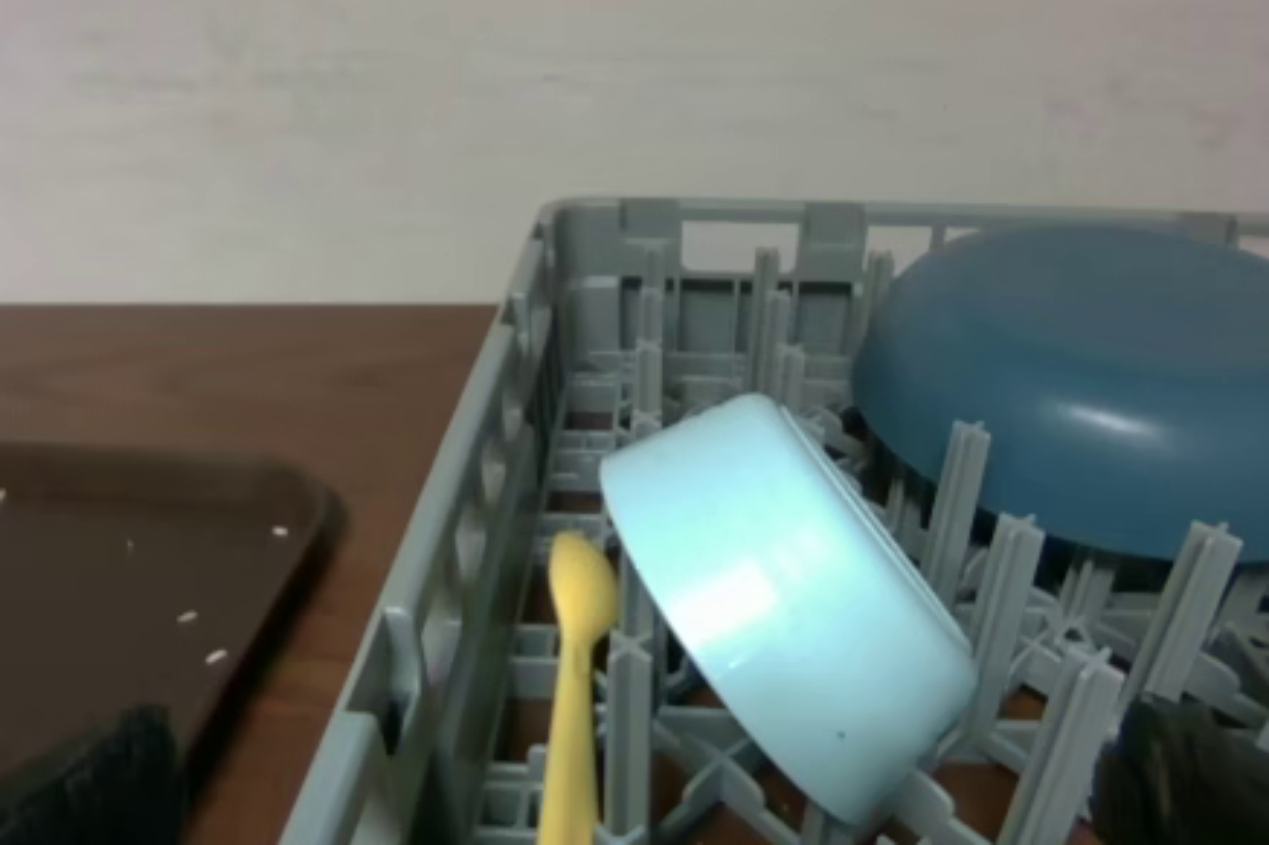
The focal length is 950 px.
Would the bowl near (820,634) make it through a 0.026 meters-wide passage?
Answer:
No.
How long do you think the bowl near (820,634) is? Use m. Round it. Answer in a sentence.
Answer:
From one end to the other, the bowl near (820,634) is roughly 0.10 meters.
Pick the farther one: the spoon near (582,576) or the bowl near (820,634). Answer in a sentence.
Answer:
Comparing the spoon near (582,576) with the bowl near (820,634), the object at greater depth is the spoon.
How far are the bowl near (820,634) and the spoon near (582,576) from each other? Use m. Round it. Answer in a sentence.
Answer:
Going straight from the bowl near (820,634) to the spoon near (582,576) covers 0.13 meters.
